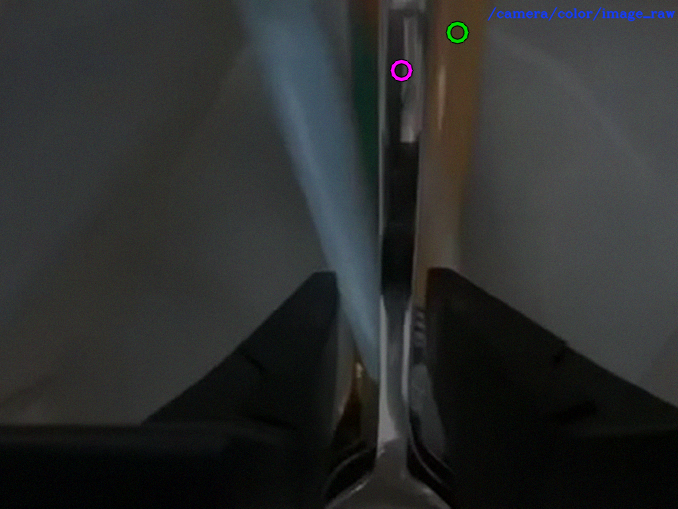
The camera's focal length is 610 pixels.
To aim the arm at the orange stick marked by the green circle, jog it 1.8 centimeters right and 4.2 centimeters up.
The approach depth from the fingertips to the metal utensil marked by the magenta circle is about 1.9 centimeters.
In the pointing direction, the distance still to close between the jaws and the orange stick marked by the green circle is 4.0 centimeters.
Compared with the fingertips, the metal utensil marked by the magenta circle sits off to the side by 0.4 centimeters right.
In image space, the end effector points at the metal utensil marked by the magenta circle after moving up.
